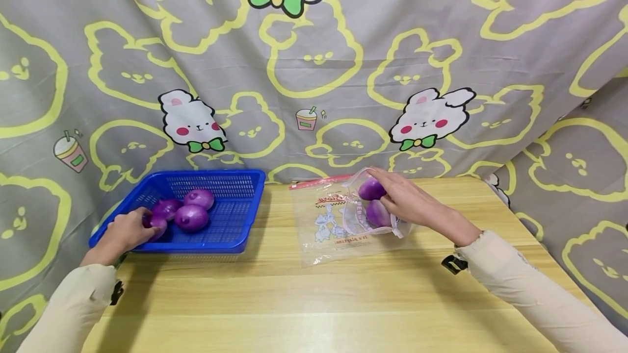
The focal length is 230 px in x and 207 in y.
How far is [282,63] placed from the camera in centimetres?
47.9

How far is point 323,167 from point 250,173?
21.9cm

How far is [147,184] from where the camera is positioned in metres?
0.630

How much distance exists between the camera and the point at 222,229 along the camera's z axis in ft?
2.004

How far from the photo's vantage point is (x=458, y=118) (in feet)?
1.937

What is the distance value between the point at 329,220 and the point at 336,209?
49 millimetres

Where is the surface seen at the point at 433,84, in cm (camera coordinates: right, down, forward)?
(27.8, -24.2, 53.2)

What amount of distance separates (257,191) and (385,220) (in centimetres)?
32.6

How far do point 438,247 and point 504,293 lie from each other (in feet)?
0.738

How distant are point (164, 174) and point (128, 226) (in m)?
0.249

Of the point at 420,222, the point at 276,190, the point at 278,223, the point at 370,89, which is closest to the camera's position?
the point at 420,222

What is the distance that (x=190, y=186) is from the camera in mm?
684

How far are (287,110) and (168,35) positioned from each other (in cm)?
26.9

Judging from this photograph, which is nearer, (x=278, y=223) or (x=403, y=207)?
(x=403, y=207)

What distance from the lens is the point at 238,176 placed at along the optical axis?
0.654 m

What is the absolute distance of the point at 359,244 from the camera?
0.558m

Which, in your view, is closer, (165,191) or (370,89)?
(370,89)

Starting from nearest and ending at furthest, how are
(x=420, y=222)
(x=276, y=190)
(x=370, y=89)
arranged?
(x=420, y=222) → (x=370, y=89) → (x=276, y=190)

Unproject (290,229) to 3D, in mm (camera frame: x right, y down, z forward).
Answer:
(-63, 155, 604)

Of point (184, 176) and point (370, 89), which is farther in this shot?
point (184, 176)

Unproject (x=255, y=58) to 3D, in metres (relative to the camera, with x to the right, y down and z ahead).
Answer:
(-0.122, -0.275, 0.477)

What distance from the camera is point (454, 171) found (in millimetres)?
714

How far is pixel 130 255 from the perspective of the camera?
0.570m
